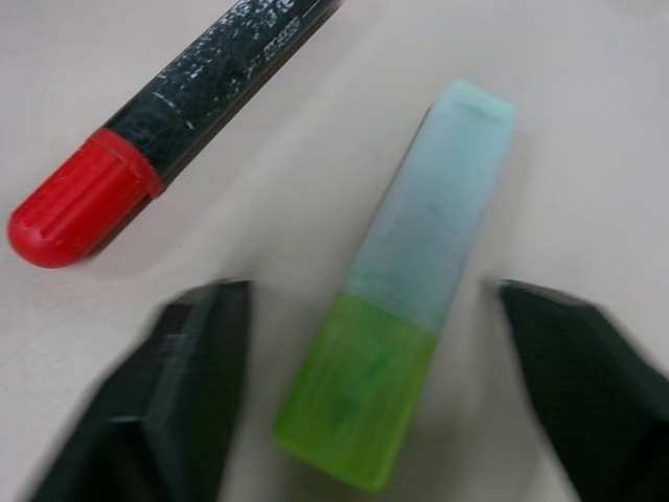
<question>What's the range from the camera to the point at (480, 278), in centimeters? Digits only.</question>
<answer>10.6</answer>
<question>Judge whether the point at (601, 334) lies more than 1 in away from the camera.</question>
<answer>yes</answer>
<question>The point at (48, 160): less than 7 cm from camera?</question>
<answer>no</answer>
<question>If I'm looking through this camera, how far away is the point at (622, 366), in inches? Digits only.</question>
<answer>2.5</answer>
